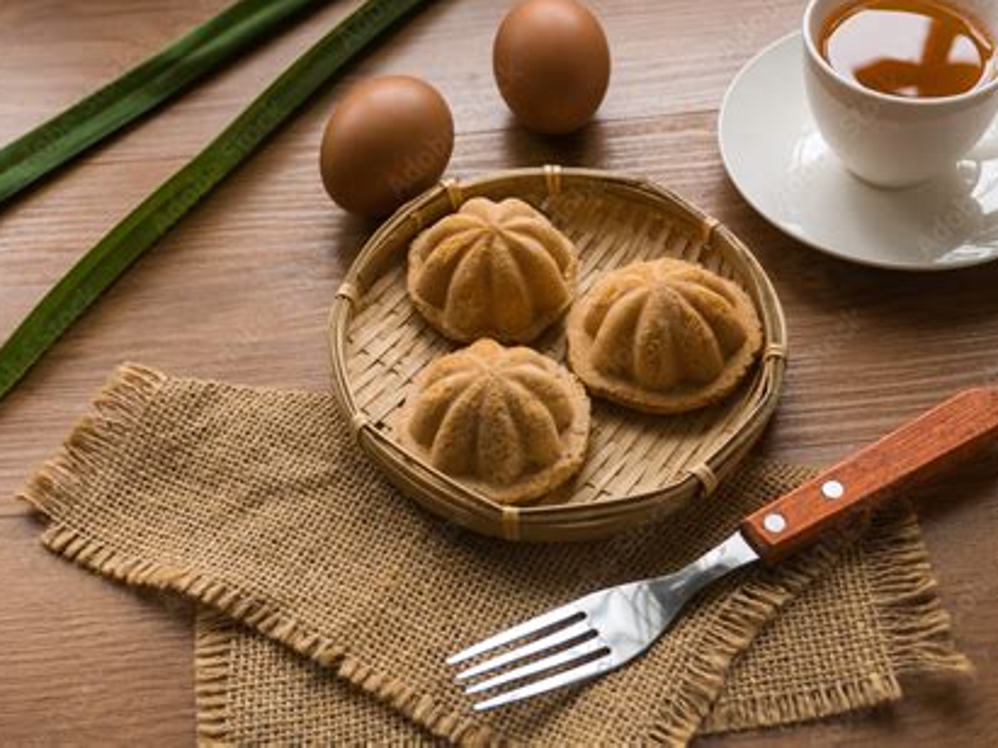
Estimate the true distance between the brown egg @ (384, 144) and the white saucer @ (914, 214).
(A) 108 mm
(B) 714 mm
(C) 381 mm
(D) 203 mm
D
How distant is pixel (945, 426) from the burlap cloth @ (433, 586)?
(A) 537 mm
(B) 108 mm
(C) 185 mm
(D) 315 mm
C
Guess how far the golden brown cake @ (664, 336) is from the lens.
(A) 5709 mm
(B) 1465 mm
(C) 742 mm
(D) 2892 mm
C
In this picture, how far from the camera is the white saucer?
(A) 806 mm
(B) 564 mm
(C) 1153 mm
A
